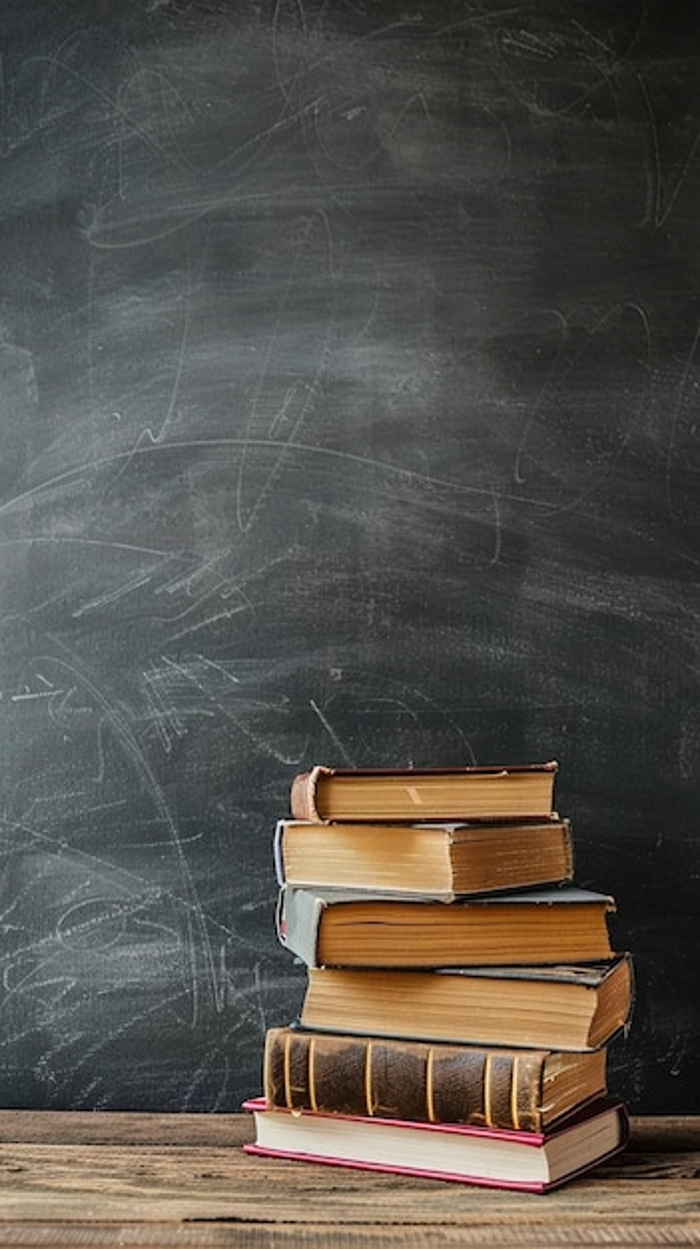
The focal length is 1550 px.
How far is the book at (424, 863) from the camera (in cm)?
164.6
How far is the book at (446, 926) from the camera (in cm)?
161.3
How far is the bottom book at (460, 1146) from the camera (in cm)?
156.9
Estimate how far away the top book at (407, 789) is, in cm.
165.5
